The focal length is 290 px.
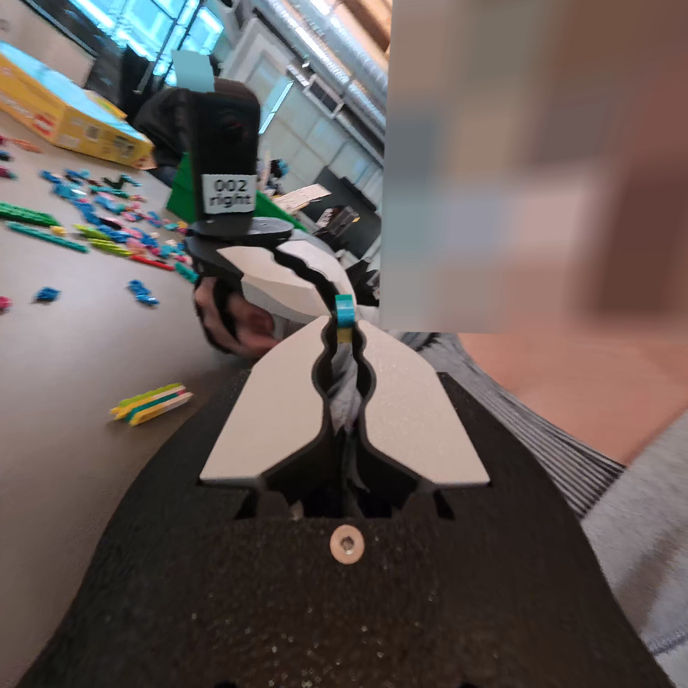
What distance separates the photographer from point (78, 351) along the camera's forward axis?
176mm

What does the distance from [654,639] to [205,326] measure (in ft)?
0.943

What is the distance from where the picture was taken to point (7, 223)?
8.82 inches

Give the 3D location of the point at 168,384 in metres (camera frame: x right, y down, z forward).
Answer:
(-0.123, 0.028, 0.202)

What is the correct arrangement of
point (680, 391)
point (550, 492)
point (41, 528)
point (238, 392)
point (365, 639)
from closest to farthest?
point (365, 639) → point (550, 492) → point (238, 392) → point (41, 528) → point (680, 391)

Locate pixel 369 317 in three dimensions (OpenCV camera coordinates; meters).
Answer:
(0.033, -0.033, 0.366)

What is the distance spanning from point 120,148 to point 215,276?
0.609 metres

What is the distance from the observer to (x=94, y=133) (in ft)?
1.530

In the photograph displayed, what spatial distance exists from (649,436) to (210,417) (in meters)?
0.233

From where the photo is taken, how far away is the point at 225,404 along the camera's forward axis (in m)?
0.082

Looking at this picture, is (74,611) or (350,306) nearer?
(74,611)

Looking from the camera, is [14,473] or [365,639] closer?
[365,639]

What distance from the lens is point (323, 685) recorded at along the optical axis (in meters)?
0.036

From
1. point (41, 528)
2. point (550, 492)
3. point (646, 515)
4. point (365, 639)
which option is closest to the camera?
point (365, 639)

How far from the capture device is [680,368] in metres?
0.180

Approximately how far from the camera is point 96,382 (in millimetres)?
167

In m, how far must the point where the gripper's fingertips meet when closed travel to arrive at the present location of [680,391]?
0.206

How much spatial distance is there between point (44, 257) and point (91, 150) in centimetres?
41.5

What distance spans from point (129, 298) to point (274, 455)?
25.7 centimetres

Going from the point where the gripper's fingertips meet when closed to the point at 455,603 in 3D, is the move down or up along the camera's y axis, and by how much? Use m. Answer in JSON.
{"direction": "down", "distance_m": 0.048}

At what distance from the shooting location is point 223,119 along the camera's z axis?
18.0 cm

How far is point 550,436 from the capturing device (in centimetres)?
19.0

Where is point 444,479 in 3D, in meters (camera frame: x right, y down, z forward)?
(0.022, 0.030, 0.064)

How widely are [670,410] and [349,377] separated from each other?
0.795 feet

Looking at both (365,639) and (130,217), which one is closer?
(365,639)

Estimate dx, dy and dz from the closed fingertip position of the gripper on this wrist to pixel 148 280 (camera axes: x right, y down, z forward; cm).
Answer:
(-20.1, -5.6, 15.3)

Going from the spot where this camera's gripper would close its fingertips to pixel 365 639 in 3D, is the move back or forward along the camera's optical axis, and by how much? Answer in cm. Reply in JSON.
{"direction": "back", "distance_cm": 10.4}
